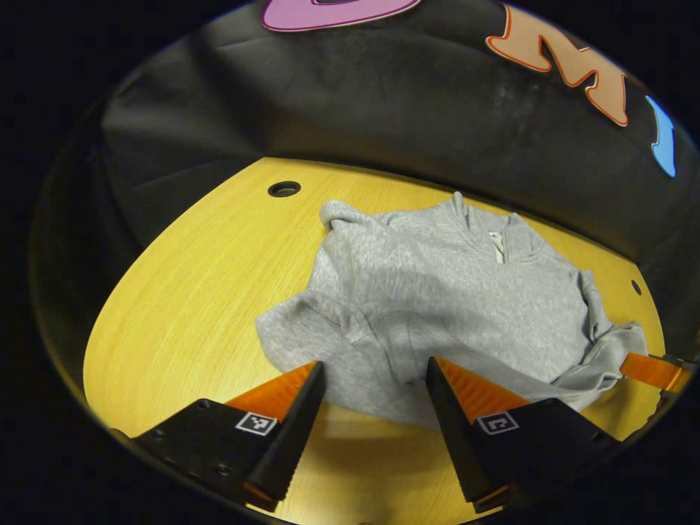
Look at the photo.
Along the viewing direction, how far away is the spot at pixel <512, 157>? The spot at pixel <512, 157> sits about 27.8 centimeters away.
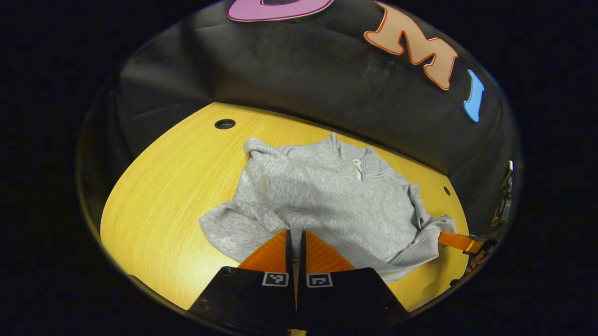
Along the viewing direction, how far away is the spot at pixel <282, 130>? The spot at pixel <282, 130> sits about 34.7 centimeters away.
